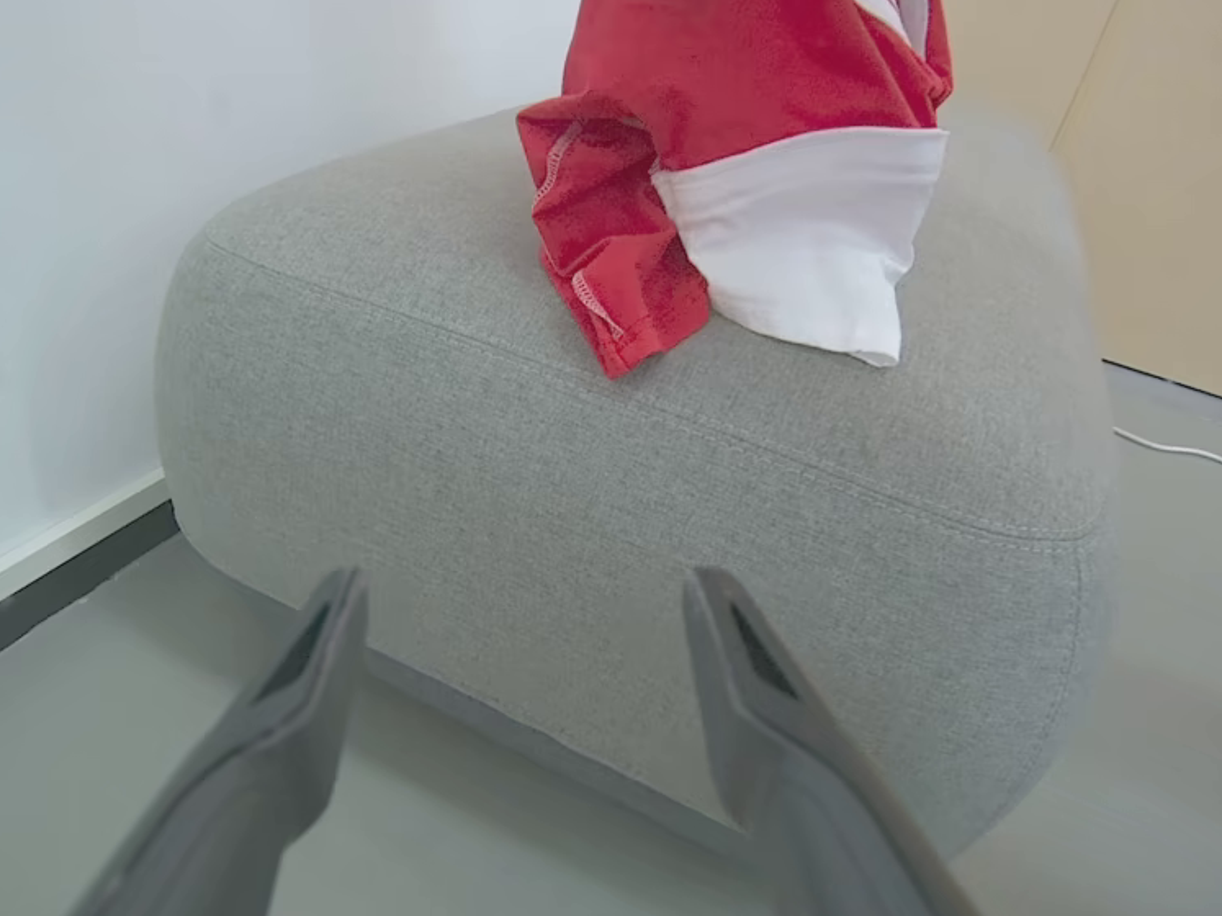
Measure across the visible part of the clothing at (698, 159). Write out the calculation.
Real span ~ 19.1 cm
Edge pixels: (529, 159), (939, 159)
Apparent span = 939 - 529 = 410 px
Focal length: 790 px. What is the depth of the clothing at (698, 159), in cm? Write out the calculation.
Distance = focal length * real span / apparent span = 790 * 19.1 / 410 = 36.8 cm
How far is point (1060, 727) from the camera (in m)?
0.363
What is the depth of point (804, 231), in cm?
37.0
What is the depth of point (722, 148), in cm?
36.0
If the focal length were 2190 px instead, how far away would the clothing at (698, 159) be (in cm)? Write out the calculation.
Distance = focal length * real span / apparent span = 2190 * 19.1 / 410 = 102.0 cm
